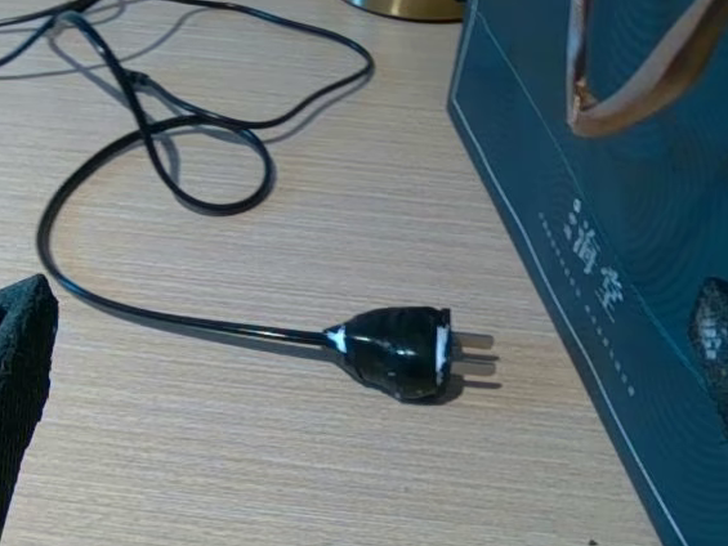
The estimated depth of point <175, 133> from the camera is 16.1 in.
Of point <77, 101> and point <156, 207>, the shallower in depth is point <156, 207>.
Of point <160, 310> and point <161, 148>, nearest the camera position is point <160, 310>.
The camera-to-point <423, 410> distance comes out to 11.7 in.
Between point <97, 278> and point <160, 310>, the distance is 1.3 in.
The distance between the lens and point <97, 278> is 13.0 in.
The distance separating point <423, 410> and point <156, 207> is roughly 6.0 in.
